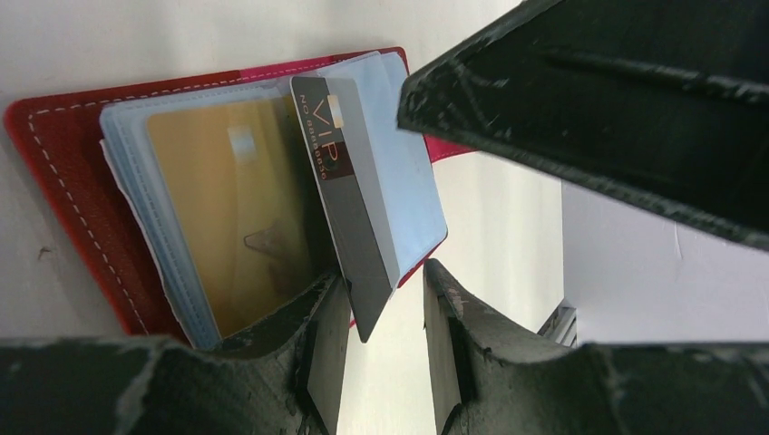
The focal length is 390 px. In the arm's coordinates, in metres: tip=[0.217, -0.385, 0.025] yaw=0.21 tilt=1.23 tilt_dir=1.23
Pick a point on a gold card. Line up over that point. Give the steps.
Gold card: pixel (230, 168)
Spot straight below the gripper: (377, 267)
Error right in the image ≈ -0.061 m
Error up in the image ≈ 0.030 m
Image right, in the arm's axes = (cos(yaw), sin(yaw)) = (cos(0.21), sin(0.21)) = (0.978, 0.208)
Image up, in the arm's axes = (-sin(yaw), cos(yaw)) = (-0.208, 0.978)
Move = error right × image right + error up × image up = -0.061 × (0.978, 0.208) + 0.030 × (-0.208, 0.978) = (-0.066, 0.017) m
Target = tip + move = (0.217, -0.385) + (-0.066, 0.017) = (0.151, -0.368) m
Length of the move = √((-0.066)² + 0.017²) = 0.068 m
Lined up before moving (within 0.02 m)? 0.068 ≥ 0.02, so no
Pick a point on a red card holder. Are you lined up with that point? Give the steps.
Red card holder: pixel (52, 122)
Spot straight below the gripper: (377, 267)
Error right in the image ≈ -0.097 m
Error up in the image ≈ 0.035 m
Image right, in the arm's axes = (cos(yaw), sin(yaw)) = (cos(0.21), sin(0.21)) = (0.978, 0.208)
Image up, in the arm's axes = (-sin(yaw), cos(yaw)) = (-0.208, 0.978)
Move = error right × image right + error up × image up = -0.097 × (0.978, 0.208) + 0.035 × (-0.208, 0.978) = (-0.102, 0.014) m
Target = tip + move = (0.217, -0.385) + (-0.102, 0.014) = (0.115, -0.371) m
Length of the move = √((-0.102)² + 0.014²) = 0.103 m
Lined up (within 0.02 m)? 0.103 ≥ 0.02, so no
